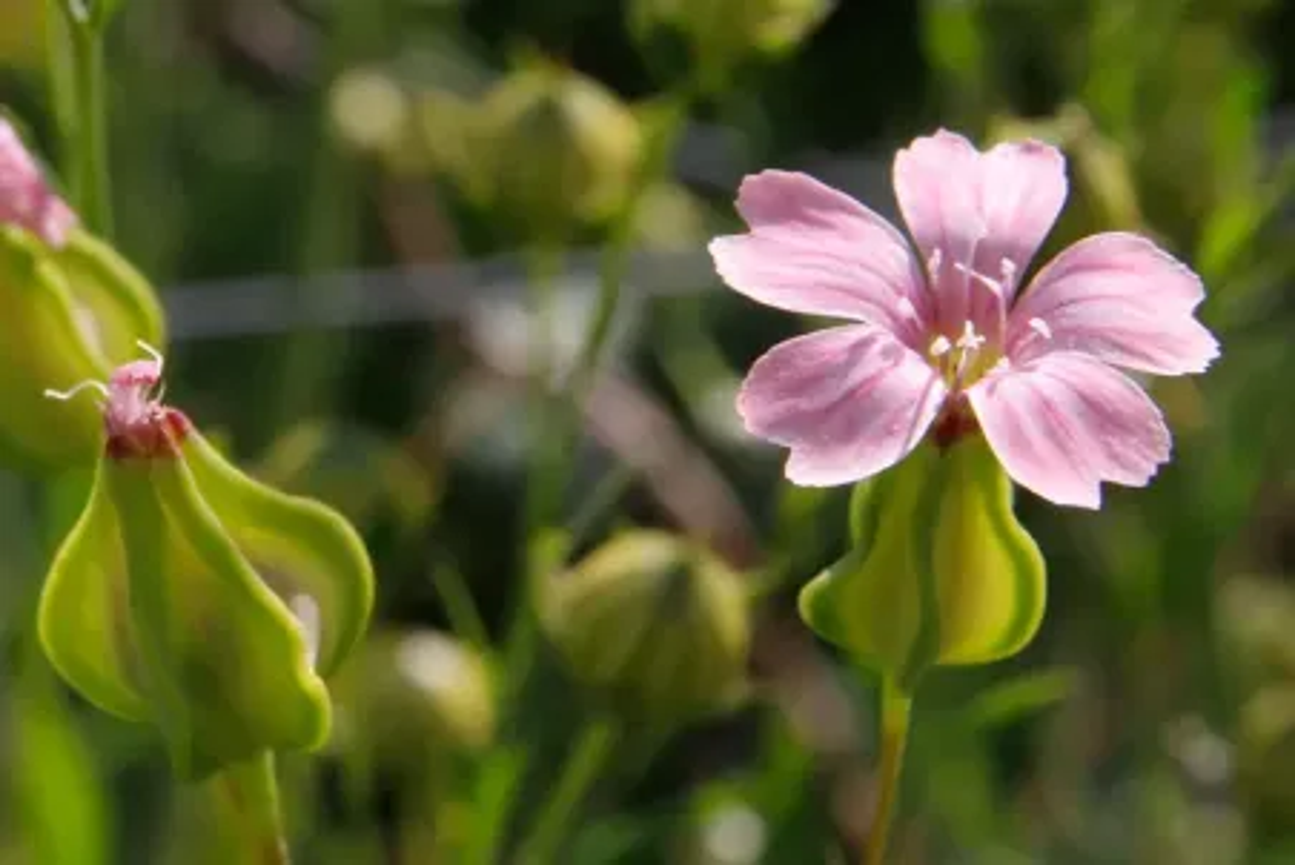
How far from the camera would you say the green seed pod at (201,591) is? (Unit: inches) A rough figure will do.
Approximately 5 inches.
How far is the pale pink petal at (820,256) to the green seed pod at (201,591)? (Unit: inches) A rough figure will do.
Approximately 1 inch.
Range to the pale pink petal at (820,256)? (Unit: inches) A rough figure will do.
Approximately 5 inches.
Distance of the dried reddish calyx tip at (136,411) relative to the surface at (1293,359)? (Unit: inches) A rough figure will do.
Approximately 3 inches.
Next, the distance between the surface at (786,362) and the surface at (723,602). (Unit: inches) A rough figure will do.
Approximately 1 inch.
